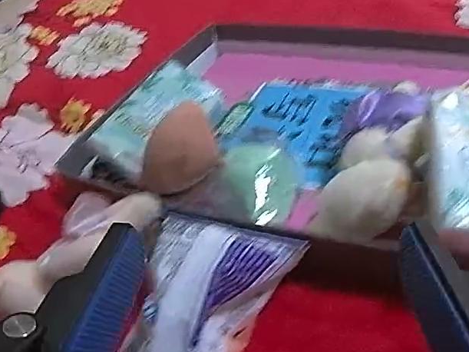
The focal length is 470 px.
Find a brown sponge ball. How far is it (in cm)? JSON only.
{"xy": [180, 149], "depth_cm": 24.1}
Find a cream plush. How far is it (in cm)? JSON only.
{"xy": [368, 190], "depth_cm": 21.6}
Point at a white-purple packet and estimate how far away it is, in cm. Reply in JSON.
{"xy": [195, 307], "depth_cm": 18.1}
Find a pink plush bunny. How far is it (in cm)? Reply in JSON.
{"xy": [34, 271], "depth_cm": 20.1}
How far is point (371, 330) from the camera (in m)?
0.197
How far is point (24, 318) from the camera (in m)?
0.074
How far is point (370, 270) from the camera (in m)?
0.207
